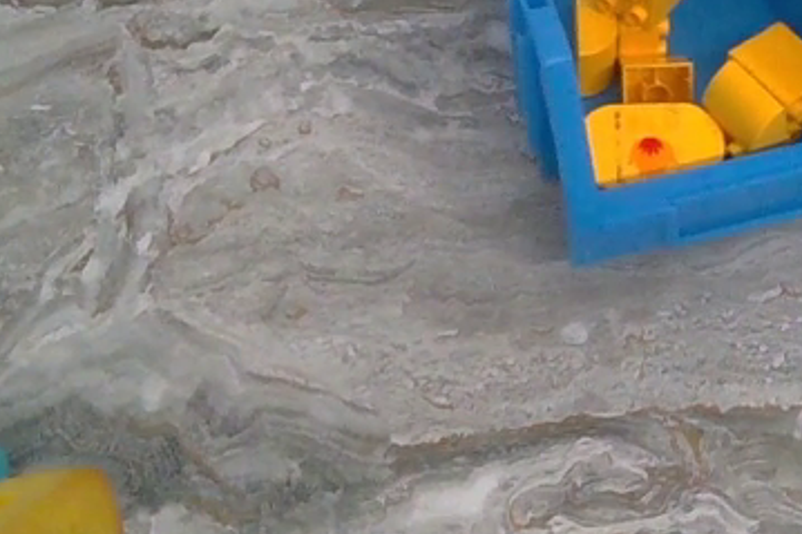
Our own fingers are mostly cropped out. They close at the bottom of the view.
> How far is the container at (756,186) from where the picture was taken?
A: 18.8 cm
B: 33.4 cm
C: 10.6 cm
B
> how much left or right till im lined up with the container at (756,186)
A: left: 8.6 cm
B: right: 8.6 cm
B
